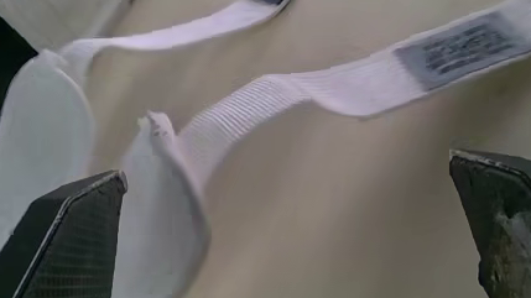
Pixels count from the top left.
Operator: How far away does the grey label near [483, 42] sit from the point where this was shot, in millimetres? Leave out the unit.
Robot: 153
